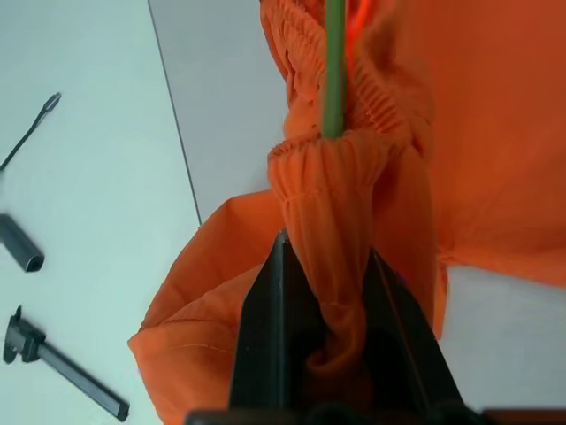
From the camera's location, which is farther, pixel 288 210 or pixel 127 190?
pixel 127 190

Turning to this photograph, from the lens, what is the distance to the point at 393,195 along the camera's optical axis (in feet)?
0.299

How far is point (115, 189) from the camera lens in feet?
1.162

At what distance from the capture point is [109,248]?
350 mm

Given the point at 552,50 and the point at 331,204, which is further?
the point at 552,50

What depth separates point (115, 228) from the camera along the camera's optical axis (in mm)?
348

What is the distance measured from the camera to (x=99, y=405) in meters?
0.329

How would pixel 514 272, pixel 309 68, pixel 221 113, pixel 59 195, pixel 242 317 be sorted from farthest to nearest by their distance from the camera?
pixel 59 195
pixel 221 113
pixel 514 272
pixel 309 68
pixel 242 317

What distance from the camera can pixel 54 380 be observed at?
371 millimetres

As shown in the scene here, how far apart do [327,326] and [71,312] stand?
0.395 meters

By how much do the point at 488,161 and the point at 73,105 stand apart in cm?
43.0

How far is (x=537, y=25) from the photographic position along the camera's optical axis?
18.3 cm

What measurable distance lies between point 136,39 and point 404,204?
0.377 meters

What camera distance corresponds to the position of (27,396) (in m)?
0.391

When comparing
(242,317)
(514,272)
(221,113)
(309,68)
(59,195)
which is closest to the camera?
(242,317)

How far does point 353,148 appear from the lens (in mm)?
66

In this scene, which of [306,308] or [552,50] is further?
[552,50]

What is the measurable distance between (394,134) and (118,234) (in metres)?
0.322

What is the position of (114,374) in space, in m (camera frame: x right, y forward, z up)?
(-0.159, 0.329, -0.151)

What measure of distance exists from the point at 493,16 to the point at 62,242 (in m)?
0.439

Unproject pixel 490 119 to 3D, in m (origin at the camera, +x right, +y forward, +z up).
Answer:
(0.117, 0.192, 0.054)

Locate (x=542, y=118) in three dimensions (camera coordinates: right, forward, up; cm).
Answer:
(13.9, 18.3, 5.2)

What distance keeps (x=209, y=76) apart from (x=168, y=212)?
5.04 inches
